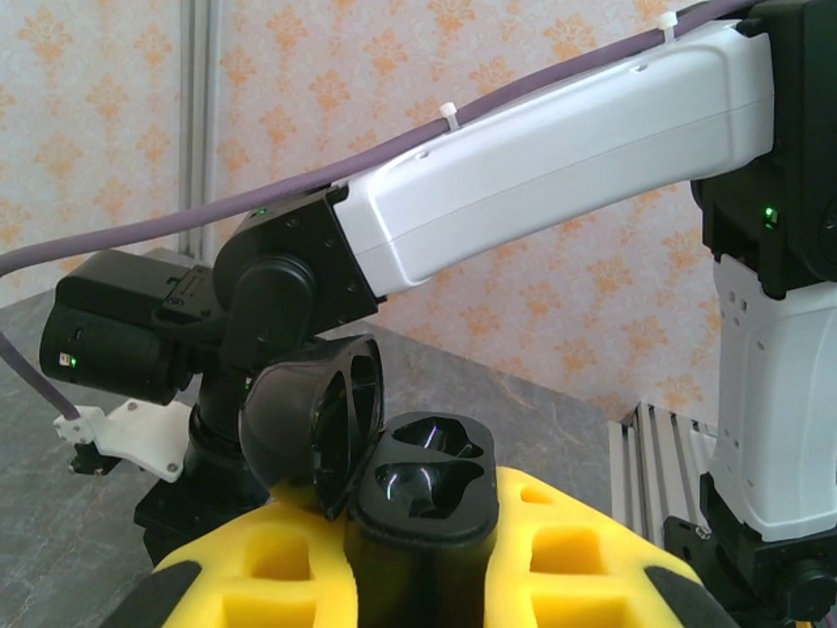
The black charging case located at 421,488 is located 1.6 cm from the end effector's fingertips.
